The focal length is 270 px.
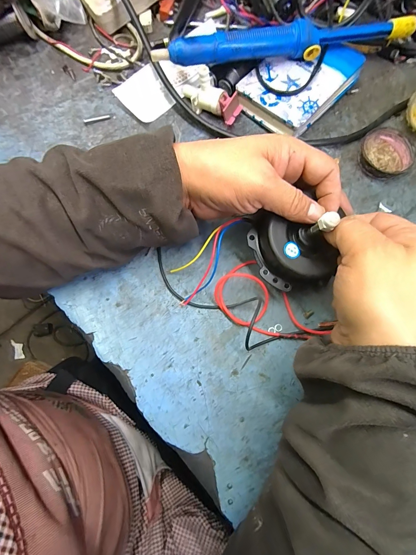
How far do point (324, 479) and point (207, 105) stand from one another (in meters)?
0.386

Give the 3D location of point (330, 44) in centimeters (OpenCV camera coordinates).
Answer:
(15.4, -29.0, 35.0)

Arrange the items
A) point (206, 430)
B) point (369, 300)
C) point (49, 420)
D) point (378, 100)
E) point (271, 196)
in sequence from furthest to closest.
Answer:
point (378, 100), point (49, 420), point (206, 430), point (271, 196), point (369, 300)

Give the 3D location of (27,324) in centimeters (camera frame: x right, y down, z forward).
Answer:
(-69.5, 18.5, 107.5)

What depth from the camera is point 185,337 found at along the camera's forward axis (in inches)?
10.97

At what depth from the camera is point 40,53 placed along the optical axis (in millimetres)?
387

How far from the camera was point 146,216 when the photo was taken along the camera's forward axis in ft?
0.764

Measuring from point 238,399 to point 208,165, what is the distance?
21.2 centimetres

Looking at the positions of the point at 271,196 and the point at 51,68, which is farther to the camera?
the point at 51,68

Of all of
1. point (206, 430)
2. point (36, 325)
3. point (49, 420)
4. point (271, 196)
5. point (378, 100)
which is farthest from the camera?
point (36, 325)

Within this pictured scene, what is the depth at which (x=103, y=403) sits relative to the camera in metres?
0.464

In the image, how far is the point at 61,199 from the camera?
0.225m

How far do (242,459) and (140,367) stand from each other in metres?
0.130

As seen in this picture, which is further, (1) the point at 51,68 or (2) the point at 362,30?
(1) the point at 51,68

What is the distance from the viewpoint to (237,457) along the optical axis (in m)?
0.248

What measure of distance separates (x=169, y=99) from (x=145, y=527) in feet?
1.954

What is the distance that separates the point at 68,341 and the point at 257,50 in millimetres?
1064

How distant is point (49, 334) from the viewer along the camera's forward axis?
1071mm

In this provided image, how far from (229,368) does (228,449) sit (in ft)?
0.239

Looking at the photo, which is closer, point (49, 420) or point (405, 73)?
point (49, 420)

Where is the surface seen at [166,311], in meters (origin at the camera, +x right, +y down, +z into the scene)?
(-0.043, 0.037, 0.287)

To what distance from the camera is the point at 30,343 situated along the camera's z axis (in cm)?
106.9

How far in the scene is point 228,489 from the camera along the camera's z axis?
0.789ft
